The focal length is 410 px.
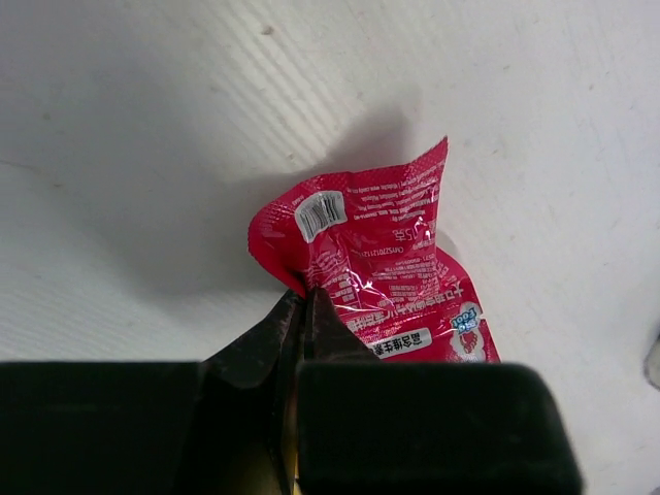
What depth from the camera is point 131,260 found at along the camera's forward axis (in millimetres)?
128

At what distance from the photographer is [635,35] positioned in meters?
0.15

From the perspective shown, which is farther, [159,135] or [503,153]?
[503,153]

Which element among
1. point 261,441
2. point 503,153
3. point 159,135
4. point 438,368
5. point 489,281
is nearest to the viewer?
point 438,368

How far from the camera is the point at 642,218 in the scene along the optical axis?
207mm

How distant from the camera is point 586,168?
0.575ft

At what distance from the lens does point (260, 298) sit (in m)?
0.15

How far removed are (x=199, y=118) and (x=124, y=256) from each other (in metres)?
0.05

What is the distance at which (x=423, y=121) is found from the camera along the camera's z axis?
138mm

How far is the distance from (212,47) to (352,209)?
0.209ft

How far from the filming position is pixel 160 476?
33 millimetres

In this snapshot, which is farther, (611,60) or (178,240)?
(611,60)

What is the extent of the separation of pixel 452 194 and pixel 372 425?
140 millimetres

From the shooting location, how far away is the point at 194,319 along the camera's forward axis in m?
0.15

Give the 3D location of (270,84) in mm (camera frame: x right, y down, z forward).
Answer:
(-15, -48, 116)

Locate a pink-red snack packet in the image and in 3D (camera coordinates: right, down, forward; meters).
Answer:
(384, 242), at (0.022, -0.003, 0.144)

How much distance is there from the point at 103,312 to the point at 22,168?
0.05 meters

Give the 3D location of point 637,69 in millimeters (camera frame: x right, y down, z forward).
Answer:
(124, -72, 158)
